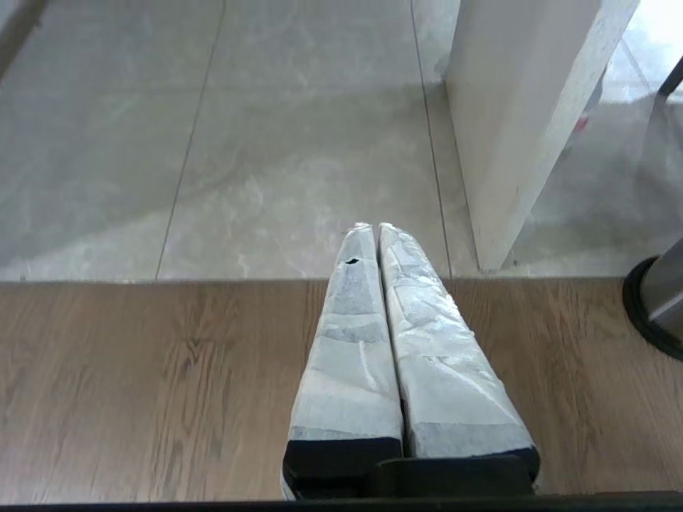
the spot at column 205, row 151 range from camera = 45.8 inches
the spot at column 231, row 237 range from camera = 40.1 inches
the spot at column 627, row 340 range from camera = 34.7 inches
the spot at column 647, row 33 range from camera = 56.2 inches
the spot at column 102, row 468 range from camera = 30.0 inches
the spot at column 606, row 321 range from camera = 35.6 inches
